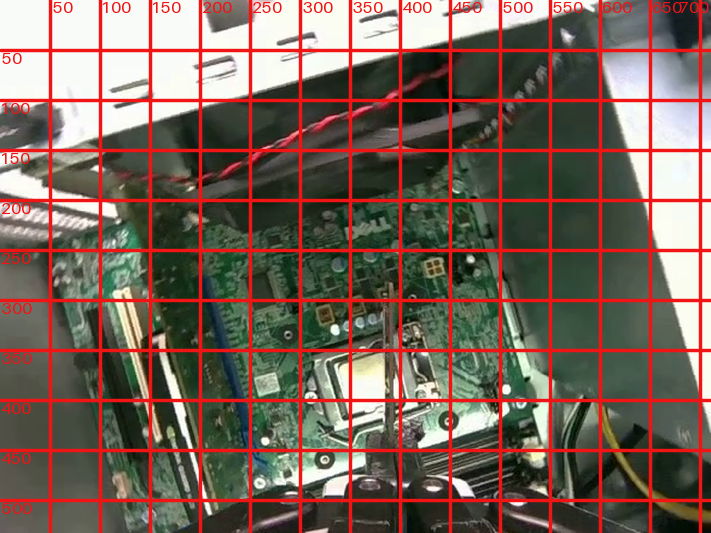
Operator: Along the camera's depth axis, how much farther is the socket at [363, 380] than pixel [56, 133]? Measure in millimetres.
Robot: That's about 150 millimetres.
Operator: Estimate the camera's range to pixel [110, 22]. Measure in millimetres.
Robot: Estimated at 289 millimetres.
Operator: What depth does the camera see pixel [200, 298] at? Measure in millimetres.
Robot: Close to 259 millimetres.
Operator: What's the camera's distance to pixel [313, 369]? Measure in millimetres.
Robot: The camera is 273 millimetres from pixel [313, 369].
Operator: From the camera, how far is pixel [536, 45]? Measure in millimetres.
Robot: 169 millimetres.
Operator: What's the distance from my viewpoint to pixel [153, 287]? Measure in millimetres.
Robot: I'd estimate 205 millimetres.
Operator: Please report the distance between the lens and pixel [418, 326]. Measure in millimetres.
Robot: That's 274 millimetres.
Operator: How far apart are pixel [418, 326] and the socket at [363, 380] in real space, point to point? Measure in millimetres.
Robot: It comes to 44 millimetres.
